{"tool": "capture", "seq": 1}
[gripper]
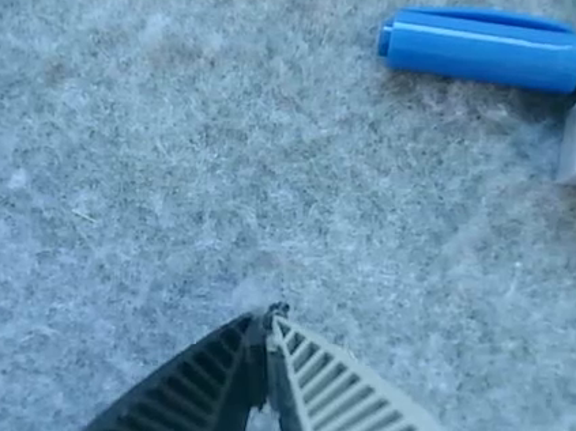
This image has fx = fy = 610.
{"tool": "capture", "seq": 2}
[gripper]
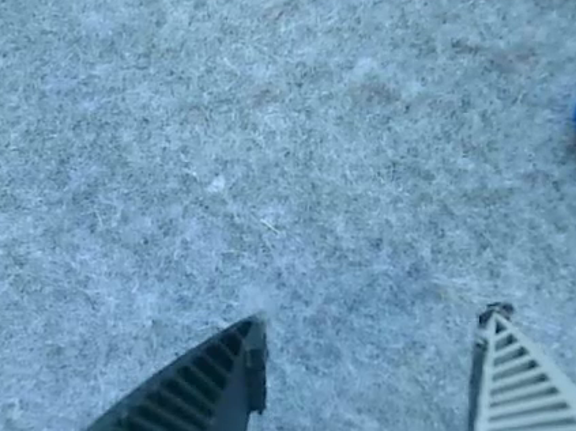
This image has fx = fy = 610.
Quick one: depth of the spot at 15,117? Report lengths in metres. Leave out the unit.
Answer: 0.189
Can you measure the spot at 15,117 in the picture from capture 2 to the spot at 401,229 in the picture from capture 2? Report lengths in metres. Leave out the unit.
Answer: 0.122
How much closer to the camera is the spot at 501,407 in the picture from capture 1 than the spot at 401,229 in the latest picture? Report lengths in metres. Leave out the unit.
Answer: 0.027
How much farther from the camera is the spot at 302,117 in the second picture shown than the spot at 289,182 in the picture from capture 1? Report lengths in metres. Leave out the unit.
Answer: 0.026
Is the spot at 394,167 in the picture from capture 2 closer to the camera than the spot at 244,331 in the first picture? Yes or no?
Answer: No.
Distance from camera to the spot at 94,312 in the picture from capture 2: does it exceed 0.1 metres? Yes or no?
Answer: Yes.
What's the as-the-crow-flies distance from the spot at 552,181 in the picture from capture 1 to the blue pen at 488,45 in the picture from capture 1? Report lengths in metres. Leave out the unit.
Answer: 0.032
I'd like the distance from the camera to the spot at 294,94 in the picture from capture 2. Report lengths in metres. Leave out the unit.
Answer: 0.169
